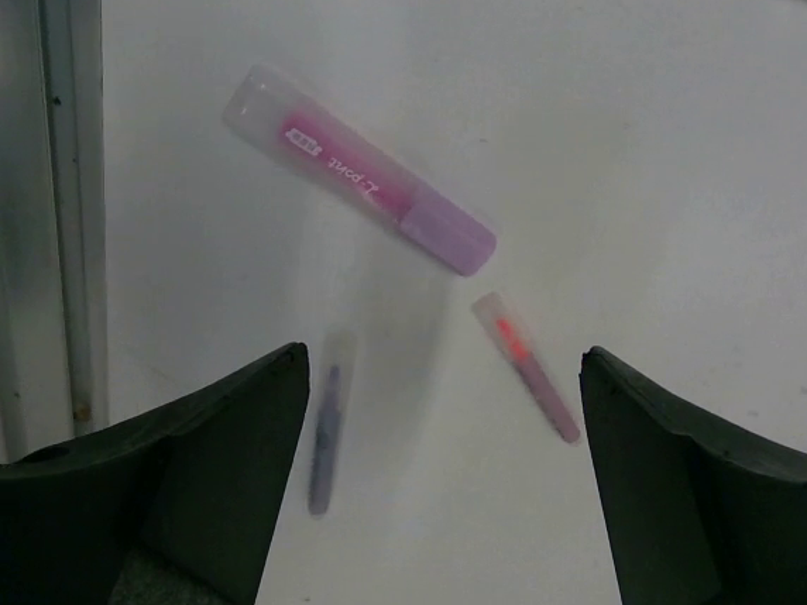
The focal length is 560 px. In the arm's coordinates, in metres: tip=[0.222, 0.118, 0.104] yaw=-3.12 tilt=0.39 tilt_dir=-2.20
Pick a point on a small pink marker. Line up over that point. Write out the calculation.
Small pink marker: pixel (525, 364)
Spot straight below the gripper: (400, 224)
Gap right in the image ≈ 0.060 m
Gap up in the image ≈ -0.092 m
Image right, in the arm's axes = (cos(yaw), sin(yaw)) = (cos(-3.12), sin(-3.12)) = (-1.000, -0.022)
Image up, in the arm's axes = (-sin(yaw), cos(yaw)) = (0.022, -1.000)
Move = gap right × image right + gap up × image up = 0.060 × (-1.000, -0.022) + (-0.092) × (0.022, -1.000) = (-0.062, 0.091) m
Goal = tip + move = (0.222, 0.118) + (-0.062, 0.091) = (0.160, 0.209) m
Distance to move = √((-0.062)² + 0.091²) = 0.110 m
Lined up already (within 0.02 m)? 0.110 ≥ 0.02, so no
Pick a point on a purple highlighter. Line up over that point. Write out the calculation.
Purple highlighter: pixel (360, 172)
Spot straight below the gripper: (400, 224)
Gap right in the image ≈ -0.013 m
Gap up in the image ≈ 0.020 m
Image right, in the arm's axes = (cos(yaw), sin(yaw)) = (cos(-3.12), sin(-3.12)) = (-1.000, -0.022)
Image up, in the arm's axes = (-sin(yaw), cos(yaw)) = (0.022, -1.000)
Move = gap right × image right + gap up × image up = -0.013 × (-1.000, -0.022) + 0.020 × (0.022, -1.000) = (0.013, -0.020) m
Goal = tip + move = (0.222, 0.118) + (0.013, -0.020) = (0.235, 0.098) m
Distance to move = √(0.013² + (-0.020)²) = 0.024 m
Lined up already (within 0.02 m)? 0.024 ≥ 0.02, so no
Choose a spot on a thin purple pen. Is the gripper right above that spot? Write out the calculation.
Thin purple pen: pixel (323, 437)
Spot straight below the gripper: (400, 224)
Gap right in the image ≈ -0.046 m
Gap up in the image ≈ -0.125 m
Image right, in the arm's axes = (cos(yaw), sin(yaw)) = (cos(-3.12), sin(-3.12)) = (-1.000, -0.022)
Image up, in the arm's axes = (-sin(yaw), cos(yaw)) = (0.022, -1.000)
Move = gap right × image right + gap up × image up = -0.046 × (-1.000, -0.022) + (-0.125) × (0.022, -1.000) = (0.043, 0.126) m
Goal = tip + move = (0.222, 0.118) + (0.043, 0.126) = (0.265, 0.244) m
Distance to move = √(0.043² + 0.126²) = 0.133 m
Lined up (within 0.02 m)? 0.133 ≥ 0.02, so no
